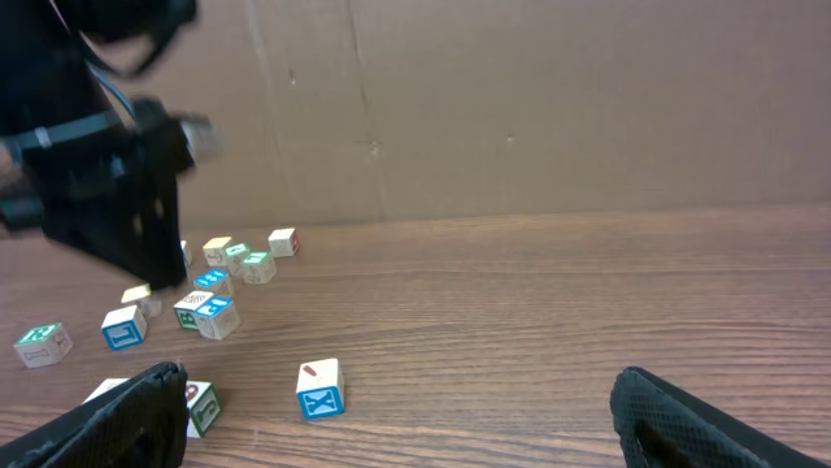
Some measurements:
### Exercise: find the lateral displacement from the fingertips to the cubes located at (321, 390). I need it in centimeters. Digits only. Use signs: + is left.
6.9

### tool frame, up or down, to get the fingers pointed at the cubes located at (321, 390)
down

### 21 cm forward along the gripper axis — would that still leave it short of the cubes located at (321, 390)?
Nope.

